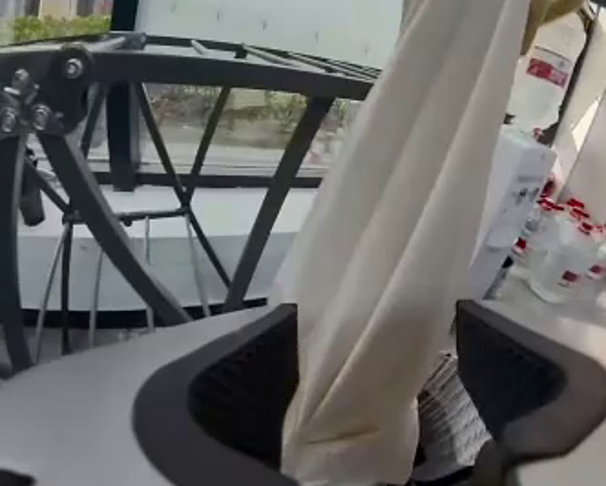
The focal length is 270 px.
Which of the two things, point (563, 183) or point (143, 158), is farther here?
point (563, 183)

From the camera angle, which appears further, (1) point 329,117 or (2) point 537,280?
(2) point 537,280

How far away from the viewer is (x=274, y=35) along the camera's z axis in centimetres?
79.7

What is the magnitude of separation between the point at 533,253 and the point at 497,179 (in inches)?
36.18

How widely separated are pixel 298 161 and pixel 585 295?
206.3 cm

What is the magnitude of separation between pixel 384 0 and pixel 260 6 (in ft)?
1.584

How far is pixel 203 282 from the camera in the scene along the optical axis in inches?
36.28

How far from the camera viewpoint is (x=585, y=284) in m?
1.204

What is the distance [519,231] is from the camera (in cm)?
89.9

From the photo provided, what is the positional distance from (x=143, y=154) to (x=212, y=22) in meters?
0.522

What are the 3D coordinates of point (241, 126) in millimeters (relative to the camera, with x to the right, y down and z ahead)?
(-249, -430, 1018)

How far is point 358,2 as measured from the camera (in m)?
0.760

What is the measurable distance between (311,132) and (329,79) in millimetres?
70

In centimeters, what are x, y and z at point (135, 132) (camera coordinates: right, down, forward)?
(-58.2, -33.8, 86.7)

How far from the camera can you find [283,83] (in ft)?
0.611

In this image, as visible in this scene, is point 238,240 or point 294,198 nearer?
point 238,240

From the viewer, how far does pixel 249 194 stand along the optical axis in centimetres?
103.1

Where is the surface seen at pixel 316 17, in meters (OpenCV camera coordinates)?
(0.006, -0.780, 0.778)

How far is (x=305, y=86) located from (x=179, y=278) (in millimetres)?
822

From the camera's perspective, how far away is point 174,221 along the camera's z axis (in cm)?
83.4

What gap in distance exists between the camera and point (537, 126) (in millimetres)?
653
